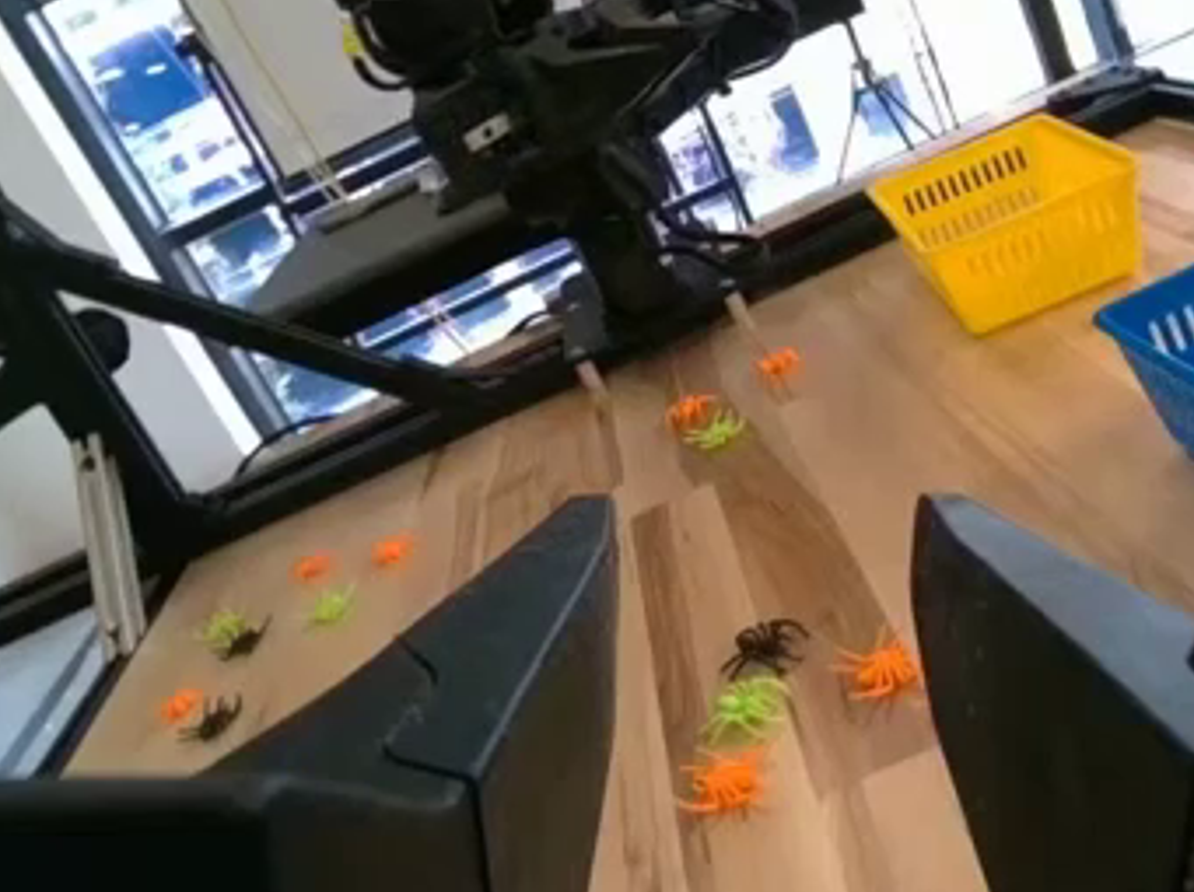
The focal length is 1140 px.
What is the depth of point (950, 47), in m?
3.10
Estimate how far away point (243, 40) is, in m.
2.98
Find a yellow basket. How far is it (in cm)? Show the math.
Position in the image: (1052, 211)
Edges: (916, 265), (1131, 172)
Apparent span = √((1131 − 916)² + (265 − 172)²) = 234 px
True span ≈ 10.8 cm
Distance from the camera = focal length × true span ÷ apparent span = 1140 × 10.8 ÷ 234 = 52.6 cm
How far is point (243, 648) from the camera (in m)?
0.61
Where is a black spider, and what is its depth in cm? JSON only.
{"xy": [765, 641], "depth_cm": 42.1}
